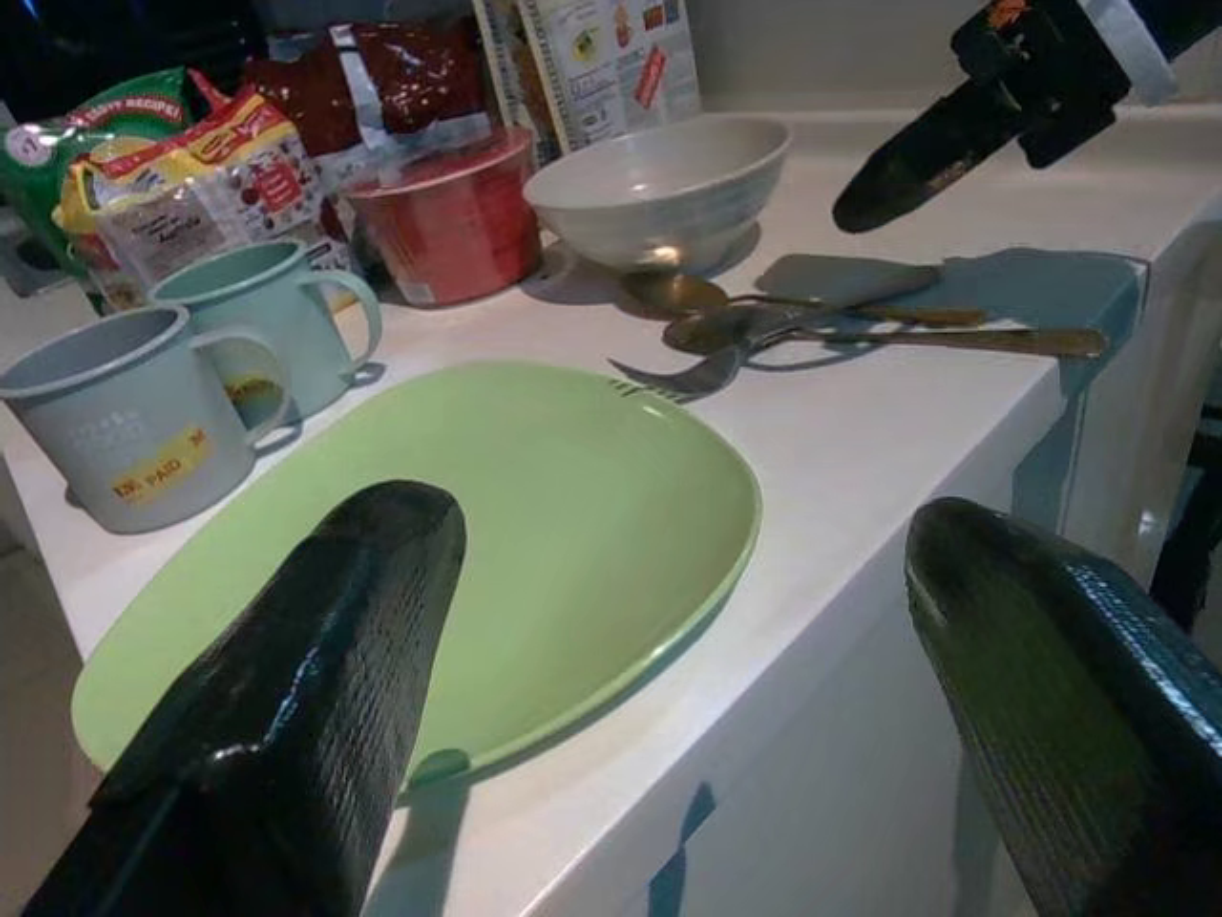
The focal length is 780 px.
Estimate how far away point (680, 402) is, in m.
0.343
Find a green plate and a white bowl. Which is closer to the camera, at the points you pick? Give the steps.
Green plate: pixel (613, 511), depth ≈ 28.9 cm
White bowl: pixel (673, 205), depth ≈ 39.1 cm
Depths: 28.9 < 39.1
Answer: green plate
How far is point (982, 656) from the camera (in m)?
0.082
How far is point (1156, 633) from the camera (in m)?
0.066
